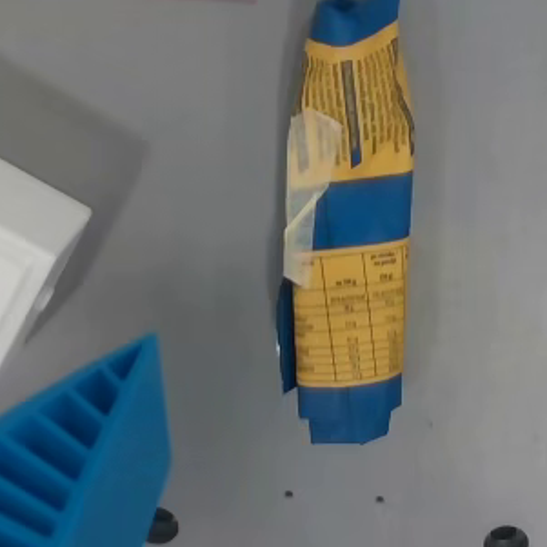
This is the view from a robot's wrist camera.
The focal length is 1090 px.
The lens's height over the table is 36.6 centimetres.
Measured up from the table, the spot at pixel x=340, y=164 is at 2.6 centimetres.
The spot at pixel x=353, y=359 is 3.1 centimetres above the table.
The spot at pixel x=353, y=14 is 3.0 centimetres above the table.
